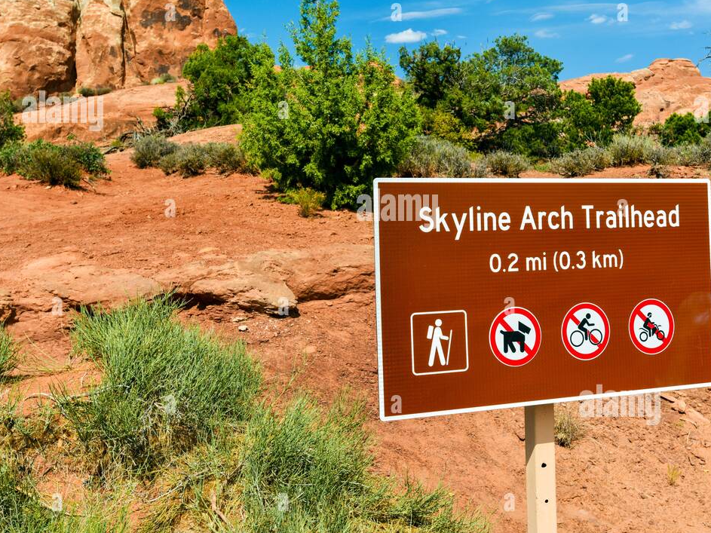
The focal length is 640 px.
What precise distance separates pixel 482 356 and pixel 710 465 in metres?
5.11

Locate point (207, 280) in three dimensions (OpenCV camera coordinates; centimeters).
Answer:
(-138, 12, 615)

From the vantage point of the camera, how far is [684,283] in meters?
2.83

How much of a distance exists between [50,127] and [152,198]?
16.6 meters

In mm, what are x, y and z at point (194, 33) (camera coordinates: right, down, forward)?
(-9433, -13745, 38176)

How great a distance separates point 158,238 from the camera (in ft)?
24.3

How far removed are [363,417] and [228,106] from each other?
729 inches

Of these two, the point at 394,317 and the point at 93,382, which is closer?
the point at 394,317

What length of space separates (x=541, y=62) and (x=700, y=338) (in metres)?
26.1

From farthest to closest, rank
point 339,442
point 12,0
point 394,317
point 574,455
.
point 12,0 > point 574,455 > point 339,442 > point 394,317

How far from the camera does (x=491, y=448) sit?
5.72 meters

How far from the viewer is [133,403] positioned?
4116mm

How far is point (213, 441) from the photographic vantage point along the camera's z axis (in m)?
4.14

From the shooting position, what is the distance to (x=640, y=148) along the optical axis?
40.1 feet

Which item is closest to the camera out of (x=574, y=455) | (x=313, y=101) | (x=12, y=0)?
(x=574, y=455)

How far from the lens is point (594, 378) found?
268 cm

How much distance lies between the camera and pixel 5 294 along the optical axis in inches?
219

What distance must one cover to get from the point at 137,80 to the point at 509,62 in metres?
21.6

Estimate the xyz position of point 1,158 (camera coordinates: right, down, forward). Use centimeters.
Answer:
(-684, -210, 1287)

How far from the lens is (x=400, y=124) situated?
31.2 ft

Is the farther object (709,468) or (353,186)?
(353,186)

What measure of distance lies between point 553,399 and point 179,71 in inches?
1500

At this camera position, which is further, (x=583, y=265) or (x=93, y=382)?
(x=93, y=382)
